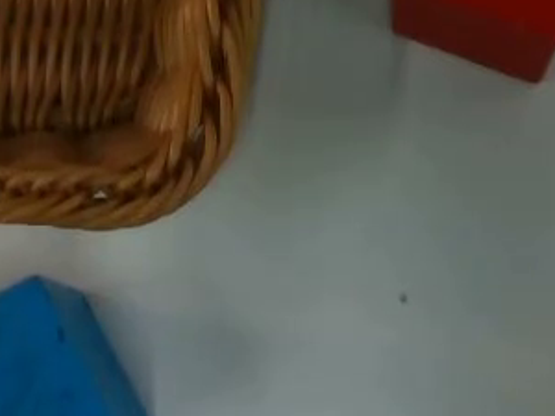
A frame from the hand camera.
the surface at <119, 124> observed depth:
342mm
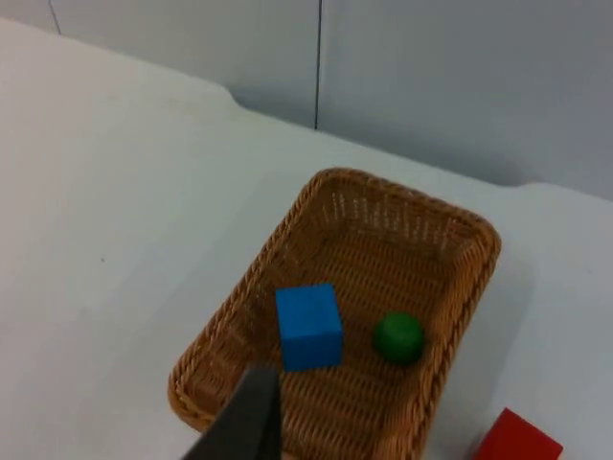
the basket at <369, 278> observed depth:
569mm
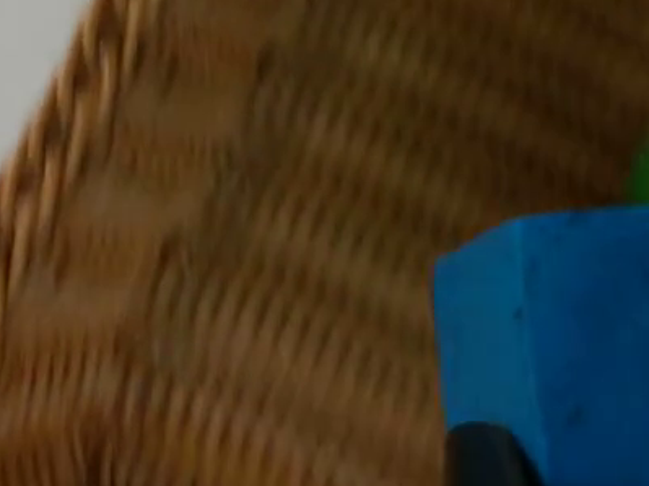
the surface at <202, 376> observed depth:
239mm
